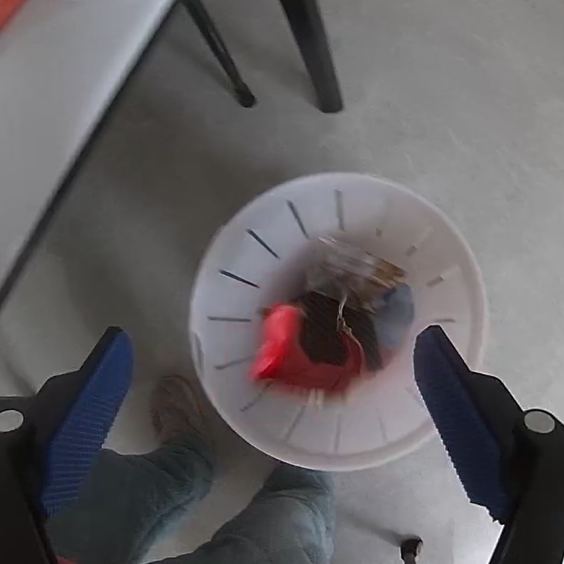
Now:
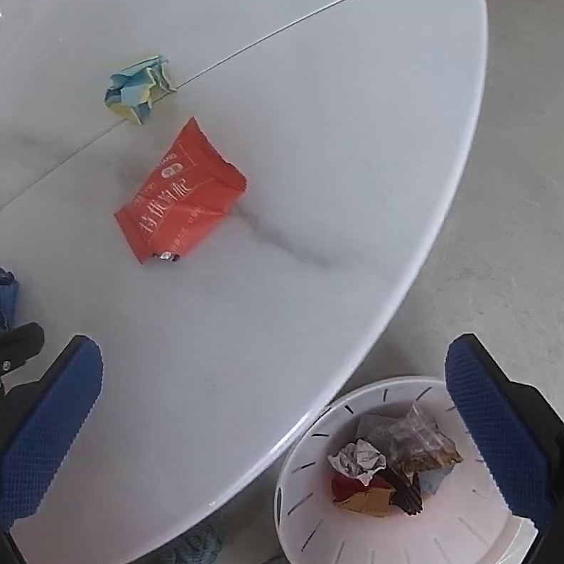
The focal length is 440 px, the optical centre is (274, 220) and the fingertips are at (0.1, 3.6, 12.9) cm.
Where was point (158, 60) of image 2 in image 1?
out of view
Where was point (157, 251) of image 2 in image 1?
out of view
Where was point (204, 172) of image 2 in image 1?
out of view
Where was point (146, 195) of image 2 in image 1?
out of view
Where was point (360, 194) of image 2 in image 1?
out of view
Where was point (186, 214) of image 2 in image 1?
out of view
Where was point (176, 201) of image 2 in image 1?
out of view
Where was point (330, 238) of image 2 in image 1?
out of view
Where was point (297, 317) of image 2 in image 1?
[79, 34]
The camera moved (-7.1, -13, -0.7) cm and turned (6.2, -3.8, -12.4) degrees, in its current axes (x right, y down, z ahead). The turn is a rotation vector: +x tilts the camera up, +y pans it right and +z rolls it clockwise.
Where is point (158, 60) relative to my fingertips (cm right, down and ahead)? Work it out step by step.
Same point in image 1: out of view, so can't triangulate
Estimated depth ≈ 26.7 cm
Right of the camera ≈ -7.6 cm
Down from the camera ≈ -10.4 cm
Offset = (right, down, depth) - fingertips = (-7.6, -10.4, 26.7) - (0.1, 3.6, 12.9) = (-7.7, -14.0, 13.8) cm
Between the fingers? no
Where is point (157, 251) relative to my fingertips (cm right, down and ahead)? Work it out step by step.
Same point in image 1: out of view, so can't triangulate
Estimated depth ≈ 21.2 cm
Right of the camera ≈ -5.8 cm
Down from the camera ≈ 1.6 cm
Offset = (right, down, depth) - fingertips = (-5.8, 1.6, 21.2) - (0.1, 3.6, 12.9) = (-5.9, -2.0, 8.3) cm
Between the fingers? no
